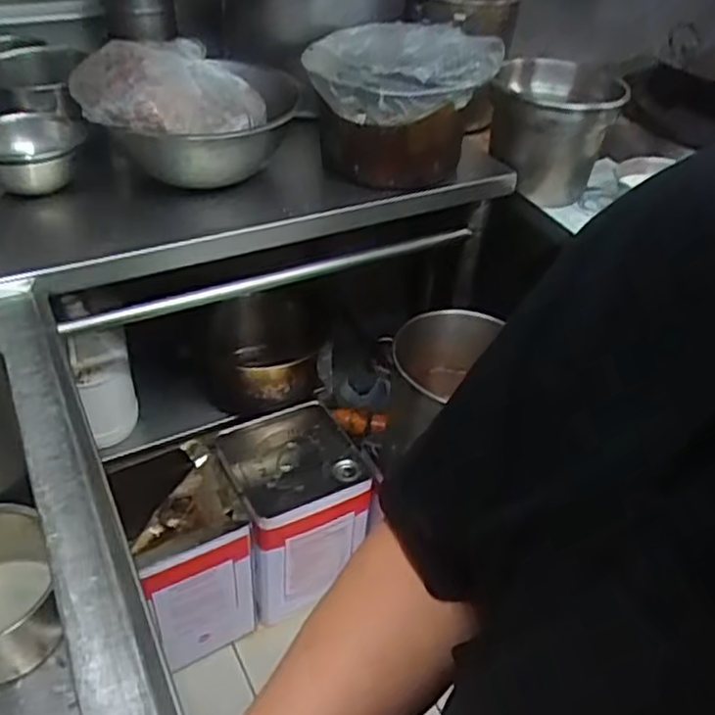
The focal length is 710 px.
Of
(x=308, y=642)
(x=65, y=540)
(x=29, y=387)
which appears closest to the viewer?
(x=308, y=642)

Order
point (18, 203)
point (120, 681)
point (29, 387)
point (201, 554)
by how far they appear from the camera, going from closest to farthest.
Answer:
point (120, 681) < point (29, 387) < point (18, 203) < point (201, 554)

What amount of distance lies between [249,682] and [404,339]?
72.1cm

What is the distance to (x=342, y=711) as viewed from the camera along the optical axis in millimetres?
351

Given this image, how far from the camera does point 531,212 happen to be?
1.268 metres

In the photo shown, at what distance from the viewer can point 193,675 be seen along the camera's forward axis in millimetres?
1327

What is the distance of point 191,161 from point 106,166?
0.411ft

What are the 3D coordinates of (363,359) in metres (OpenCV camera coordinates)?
(0.018, 0.007, 2.021)

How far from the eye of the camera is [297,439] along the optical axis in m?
1.411

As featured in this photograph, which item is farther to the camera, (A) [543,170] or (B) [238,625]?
(B) [238,625]

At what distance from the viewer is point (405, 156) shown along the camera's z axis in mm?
1094

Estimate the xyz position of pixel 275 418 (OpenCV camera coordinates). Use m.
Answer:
(-0.163, 0.122, 1.413)

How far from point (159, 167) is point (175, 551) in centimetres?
60.9

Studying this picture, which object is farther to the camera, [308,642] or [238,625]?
[238,625]

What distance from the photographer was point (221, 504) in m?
1.253

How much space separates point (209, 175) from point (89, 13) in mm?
611

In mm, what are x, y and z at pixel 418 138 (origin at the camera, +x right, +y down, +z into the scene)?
(93, -333, 1078)

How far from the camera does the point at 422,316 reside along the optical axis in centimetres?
123.5

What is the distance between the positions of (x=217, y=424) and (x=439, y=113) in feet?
2.350

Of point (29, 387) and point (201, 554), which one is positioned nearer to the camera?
point (29, 387)

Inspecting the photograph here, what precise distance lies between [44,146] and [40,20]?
420 mm

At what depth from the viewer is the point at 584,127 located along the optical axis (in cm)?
119.9

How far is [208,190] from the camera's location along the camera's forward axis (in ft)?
3.461
